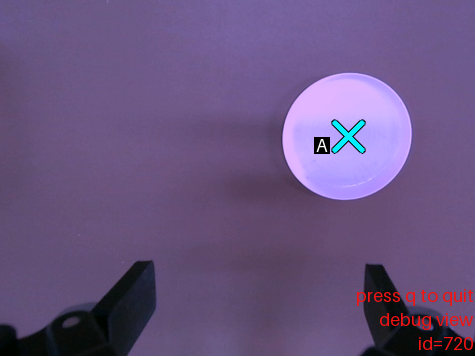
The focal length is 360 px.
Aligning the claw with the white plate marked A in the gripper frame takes 4 inches to the right and 1 inch up.
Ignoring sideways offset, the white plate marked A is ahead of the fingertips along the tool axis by 14 inches.
